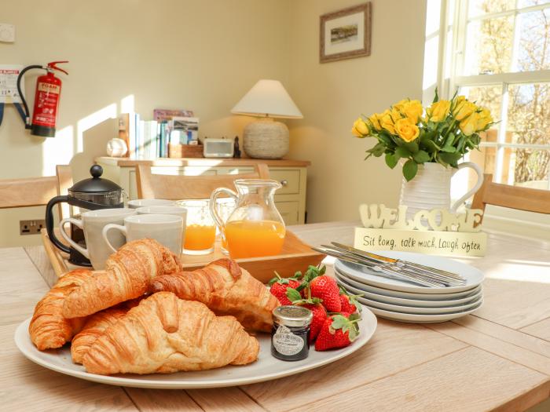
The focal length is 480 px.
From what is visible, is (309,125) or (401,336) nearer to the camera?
(401,336)

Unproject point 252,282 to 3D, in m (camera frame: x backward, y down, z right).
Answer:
(-0.61, 0.10, -0.03)

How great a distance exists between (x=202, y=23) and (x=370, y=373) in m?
3.39

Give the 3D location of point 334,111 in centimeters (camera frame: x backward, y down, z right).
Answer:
(-350, -69, 43)

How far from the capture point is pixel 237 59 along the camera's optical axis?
147 inches

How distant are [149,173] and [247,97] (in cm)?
189

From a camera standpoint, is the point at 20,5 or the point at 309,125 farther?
the point at 309,125

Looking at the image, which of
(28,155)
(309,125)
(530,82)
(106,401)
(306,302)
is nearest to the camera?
(106,401)

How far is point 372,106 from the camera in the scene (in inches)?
125

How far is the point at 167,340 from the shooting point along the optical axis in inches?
20.1

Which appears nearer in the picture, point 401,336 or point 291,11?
point 401,336

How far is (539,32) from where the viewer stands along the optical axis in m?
2.48

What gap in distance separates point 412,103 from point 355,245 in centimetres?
40

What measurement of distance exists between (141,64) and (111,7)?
1.31 ft

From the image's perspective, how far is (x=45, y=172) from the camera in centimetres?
307

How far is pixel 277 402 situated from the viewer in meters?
0.52

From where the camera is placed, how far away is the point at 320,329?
61cm

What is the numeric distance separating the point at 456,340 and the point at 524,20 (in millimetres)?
2424

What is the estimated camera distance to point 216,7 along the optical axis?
358 centimetres

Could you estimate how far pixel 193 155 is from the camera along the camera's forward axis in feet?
10.8

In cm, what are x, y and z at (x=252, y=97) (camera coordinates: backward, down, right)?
(-332, -75, -16)

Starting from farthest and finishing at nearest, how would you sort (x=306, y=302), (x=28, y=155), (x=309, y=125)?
(x=309, y=125)
(x=28, y=155)
(x=306, y=302)

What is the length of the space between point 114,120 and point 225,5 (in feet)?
4.04
